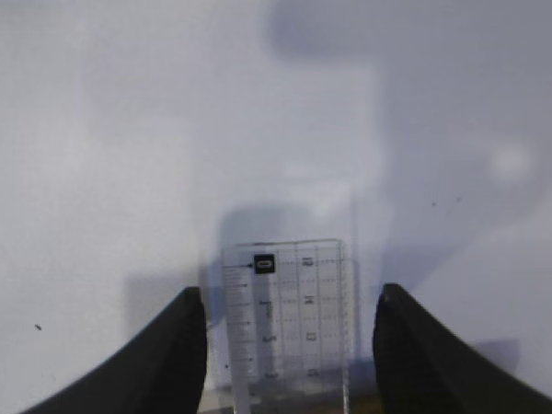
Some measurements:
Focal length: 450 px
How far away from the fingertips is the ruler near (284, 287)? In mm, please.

4 mm.

